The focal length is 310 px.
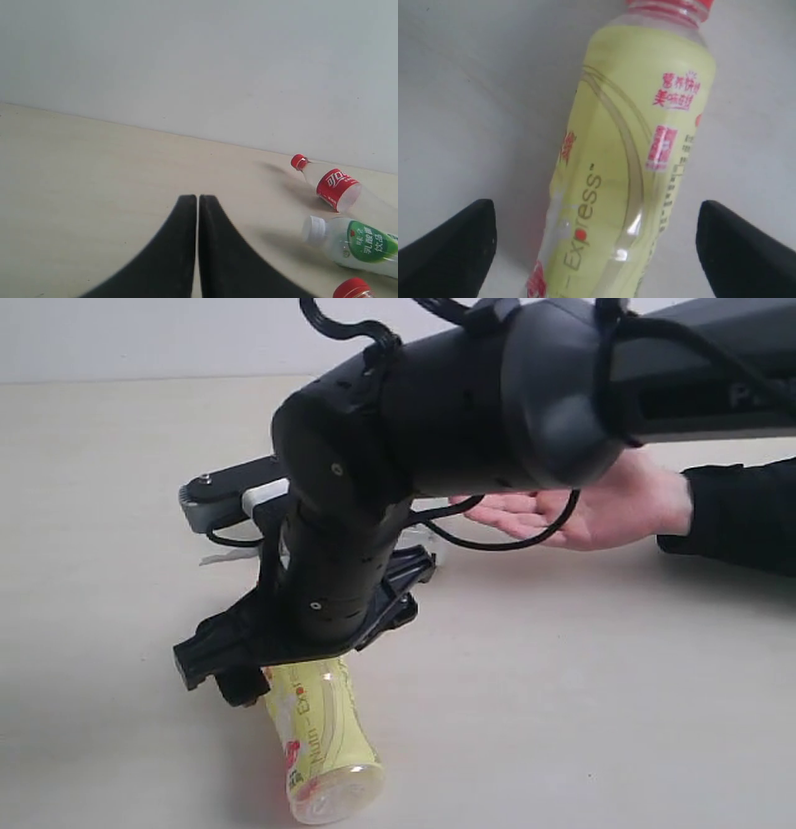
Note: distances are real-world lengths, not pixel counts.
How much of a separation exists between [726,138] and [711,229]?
0.306 ft

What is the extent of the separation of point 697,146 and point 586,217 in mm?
90

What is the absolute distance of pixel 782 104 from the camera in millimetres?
182

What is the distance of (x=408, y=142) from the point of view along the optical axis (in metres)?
0.212

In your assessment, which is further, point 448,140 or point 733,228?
point 448,140

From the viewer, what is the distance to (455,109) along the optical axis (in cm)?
20.6

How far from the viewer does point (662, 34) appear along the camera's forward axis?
0.126 m

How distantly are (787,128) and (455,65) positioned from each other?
210 millimetres

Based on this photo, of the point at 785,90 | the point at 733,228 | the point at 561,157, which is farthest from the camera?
the point at 785,90

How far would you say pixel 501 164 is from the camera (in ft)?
0.673

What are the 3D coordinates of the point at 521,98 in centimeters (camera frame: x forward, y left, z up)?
(20.0, 4.9, 2.5)

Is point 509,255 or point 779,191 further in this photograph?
point 509,255

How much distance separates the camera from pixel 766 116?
0.183m

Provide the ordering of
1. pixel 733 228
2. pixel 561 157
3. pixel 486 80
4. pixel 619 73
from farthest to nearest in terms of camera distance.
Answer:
pixel 486 80 → pixel 561 157 → pixel 619 73 → pixel 733 228

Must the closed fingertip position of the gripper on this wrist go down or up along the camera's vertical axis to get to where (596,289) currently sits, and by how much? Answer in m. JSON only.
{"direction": "down", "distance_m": 0.035}

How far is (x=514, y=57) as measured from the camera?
0.199 m

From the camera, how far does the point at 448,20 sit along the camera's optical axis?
0.202 metres

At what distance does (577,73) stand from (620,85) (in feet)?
0.231

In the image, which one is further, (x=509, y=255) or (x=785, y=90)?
(x=509, y=255)

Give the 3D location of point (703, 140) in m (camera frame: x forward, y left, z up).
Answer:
(0.188, -0.066, -0.002)

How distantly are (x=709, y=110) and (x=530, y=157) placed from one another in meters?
0.117

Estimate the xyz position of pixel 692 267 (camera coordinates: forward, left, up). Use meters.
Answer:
(0.194, -0.061, -0.082)

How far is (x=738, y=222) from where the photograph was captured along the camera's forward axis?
98mm

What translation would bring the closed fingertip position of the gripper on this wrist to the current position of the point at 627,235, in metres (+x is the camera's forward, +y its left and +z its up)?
(0.017, -0.013, -0.010)

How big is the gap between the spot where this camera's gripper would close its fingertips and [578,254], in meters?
0.029

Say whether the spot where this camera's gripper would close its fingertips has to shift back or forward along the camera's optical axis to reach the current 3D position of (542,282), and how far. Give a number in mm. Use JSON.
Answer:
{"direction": "forward", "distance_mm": 30}

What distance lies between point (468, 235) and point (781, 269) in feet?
0.282
